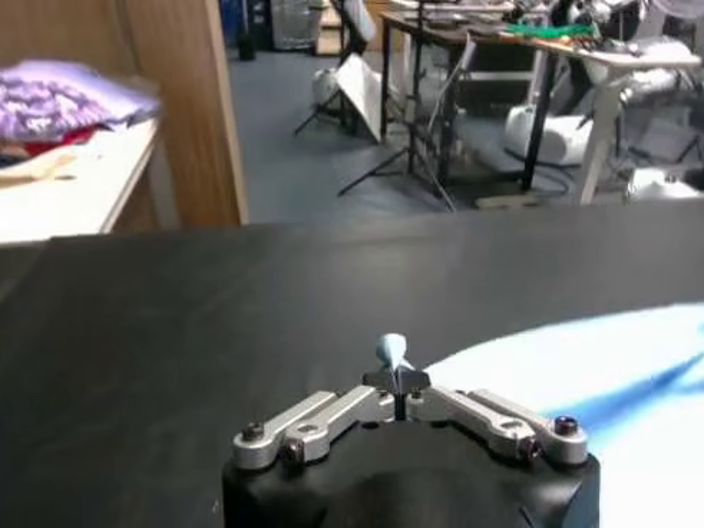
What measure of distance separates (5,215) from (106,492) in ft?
1.310

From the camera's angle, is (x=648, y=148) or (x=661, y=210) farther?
(x=648, y=148)

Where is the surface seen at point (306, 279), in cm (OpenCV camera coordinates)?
(-4.0, 1.3, 41.8)

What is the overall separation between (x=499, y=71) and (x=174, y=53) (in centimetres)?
331.1

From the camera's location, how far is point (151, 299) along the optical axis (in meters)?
0.394

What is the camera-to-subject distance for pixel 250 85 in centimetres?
431.7

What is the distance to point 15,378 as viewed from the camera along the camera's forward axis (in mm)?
320

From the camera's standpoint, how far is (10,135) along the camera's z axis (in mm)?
585

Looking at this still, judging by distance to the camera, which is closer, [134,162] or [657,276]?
[657,276]

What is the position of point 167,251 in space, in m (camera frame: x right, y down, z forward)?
(-0.173, -0.011, 0.453)

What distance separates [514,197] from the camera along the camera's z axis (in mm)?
2366

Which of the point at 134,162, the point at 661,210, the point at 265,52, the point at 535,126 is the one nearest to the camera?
the point at 661,210

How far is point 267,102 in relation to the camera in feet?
12.714

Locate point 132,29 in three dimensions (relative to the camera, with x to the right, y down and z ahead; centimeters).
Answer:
(-49.3, -52.7, 109.1)

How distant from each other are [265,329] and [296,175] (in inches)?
91.95

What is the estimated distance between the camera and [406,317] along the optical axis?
1.228 ft

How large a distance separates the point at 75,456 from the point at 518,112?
2983mm

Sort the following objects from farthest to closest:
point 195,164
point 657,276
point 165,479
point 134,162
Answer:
point 195,164 → point 134,162 → point 657,276 → point 165,479

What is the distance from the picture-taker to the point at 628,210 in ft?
1.768

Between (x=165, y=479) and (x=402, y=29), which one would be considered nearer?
(x=165, y=479)

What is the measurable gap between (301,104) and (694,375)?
12.675 ft

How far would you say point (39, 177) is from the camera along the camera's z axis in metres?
0.588

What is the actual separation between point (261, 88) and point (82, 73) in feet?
12.350
